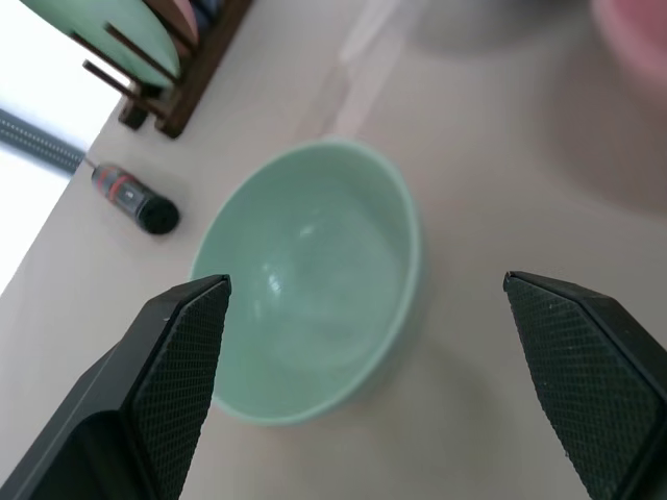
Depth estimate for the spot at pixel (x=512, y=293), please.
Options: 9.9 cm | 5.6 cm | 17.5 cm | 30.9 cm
9.9 cm
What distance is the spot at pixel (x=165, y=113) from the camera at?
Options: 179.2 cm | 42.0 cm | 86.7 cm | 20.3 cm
42.0 cm
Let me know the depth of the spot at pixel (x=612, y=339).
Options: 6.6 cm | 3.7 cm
6.6 cm
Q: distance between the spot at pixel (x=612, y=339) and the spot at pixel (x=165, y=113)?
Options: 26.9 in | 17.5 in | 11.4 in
17.5 in
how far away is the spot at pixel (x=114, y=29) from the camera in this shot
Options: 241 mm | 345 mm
345 mm
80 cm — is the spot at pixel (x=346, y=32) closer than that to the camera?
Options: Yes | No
Yes
